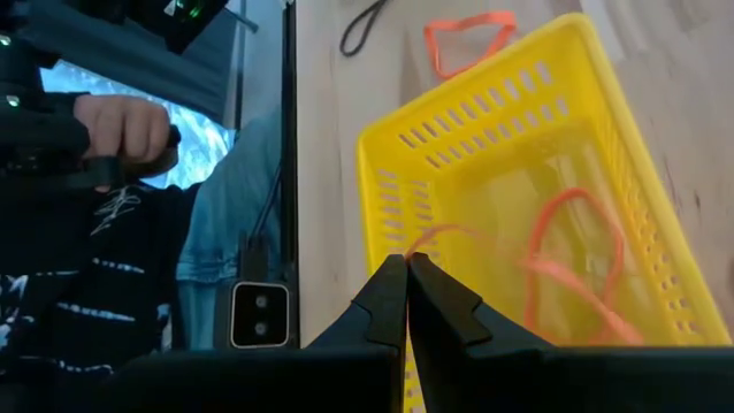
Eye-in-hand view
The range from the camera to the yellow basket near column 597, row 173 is 6.5 in.
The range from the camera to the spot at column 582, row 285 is 6.2 in.
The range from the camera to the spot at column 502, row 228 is 7.4 in.
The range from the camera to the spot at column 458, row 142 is 7.6 in.
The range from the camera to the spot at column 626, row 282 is 5.8 in.
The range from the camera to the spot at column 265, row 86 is 81.0 in.
